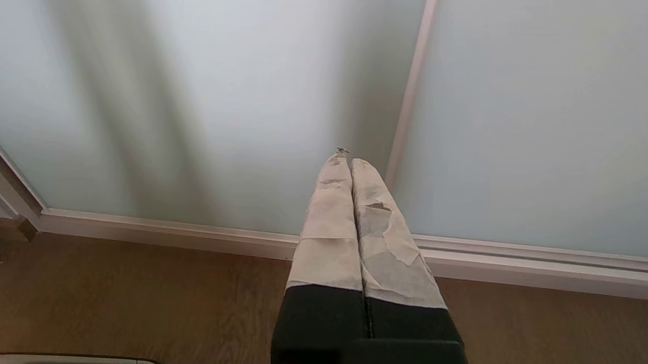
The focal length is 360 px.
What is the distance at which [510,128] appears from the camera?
1.795 feet

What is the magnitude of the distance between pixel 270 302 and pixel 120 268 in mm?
374

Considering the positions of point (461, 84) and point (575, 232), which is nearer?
point (461, 84)

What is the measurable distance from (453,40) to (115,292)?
0.845 meters

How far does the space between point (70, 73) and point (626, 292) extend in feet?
3.933

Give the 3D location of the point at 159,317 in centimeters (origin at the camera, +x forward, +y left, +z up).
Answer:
(76.7, 36.2, -29.9)

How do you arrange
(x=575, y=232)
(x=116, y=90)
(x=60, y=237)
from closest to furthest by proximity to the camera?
1. (x=116, y=90)
2. (x=575, y=232)
3. (x=60, y=237)

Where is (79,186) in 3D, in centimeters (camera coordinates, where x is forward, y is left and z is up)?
(77.8, 54.5, -1.1)

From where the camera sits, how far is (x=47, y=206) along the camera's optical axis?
0.853m

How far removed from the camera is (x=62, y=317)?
29.64 inches

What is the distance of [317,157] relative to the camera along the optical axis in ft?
2.081

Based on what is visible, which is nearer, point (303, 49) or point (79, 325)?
point (303, 49)

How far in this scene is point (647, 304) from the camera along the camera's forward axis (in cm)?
83.1

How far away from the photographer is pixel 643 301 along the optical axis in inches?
32.84

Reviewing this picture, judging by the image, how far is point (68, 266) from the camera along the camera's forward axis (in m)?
0.833

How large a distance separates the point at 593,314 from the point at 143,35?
3.441 feet

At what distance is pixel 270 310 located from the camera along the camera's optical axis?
78.9cm

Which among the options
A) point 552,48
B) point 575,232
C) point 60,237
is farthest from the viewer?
point 60,237

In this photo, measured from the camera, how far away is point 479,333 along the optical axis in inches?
30.54

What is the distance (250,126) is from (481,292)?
65.1 cm

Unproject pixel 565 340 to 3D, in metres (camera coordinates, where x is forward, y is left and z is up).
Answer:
(0.769, -0.519, -0.341)

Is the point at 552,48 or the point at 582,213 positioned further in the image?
the point at 582,213

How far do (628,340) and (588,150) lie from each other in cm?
50.2
